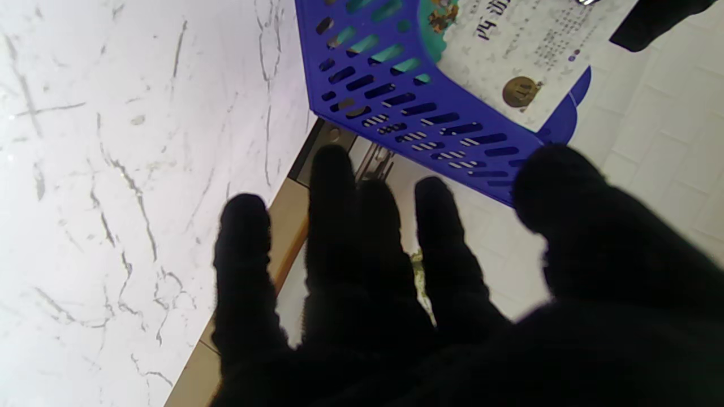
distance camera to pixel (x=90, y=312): 26.9 centimetres
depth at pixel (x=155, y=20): 20.2 centimetres
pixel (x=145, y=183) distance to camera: 25.9 centimetres
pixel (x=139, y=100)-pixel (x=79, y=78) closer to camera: Pixel (x=79, y=78)
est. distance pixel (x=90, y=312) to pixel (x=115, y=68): 21.3 centimetres
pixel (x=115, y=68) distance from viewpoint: 19.3 centimetres
